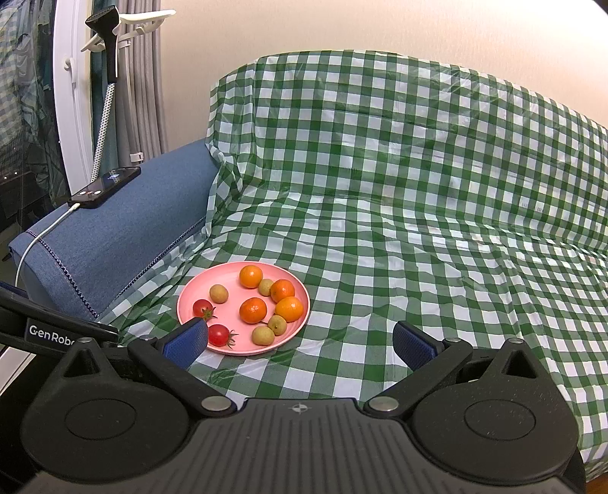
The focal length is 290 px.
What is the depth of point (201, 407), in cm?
5.5
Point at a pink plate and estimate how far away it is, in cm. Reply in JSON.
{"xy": [224, 275], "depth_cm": 47.3}
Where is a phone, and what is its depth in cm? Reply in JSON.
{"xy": [98, 191], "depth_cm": 38.1}
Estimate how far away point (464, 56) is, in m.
0.620
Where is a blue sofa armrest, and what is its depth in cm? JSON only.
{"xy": [98, 251], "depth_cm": 33.4}
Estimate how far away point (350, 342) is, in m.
0.380
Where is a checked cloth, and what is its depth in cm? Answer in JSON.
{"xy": [440, 198], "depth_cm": 69.2}
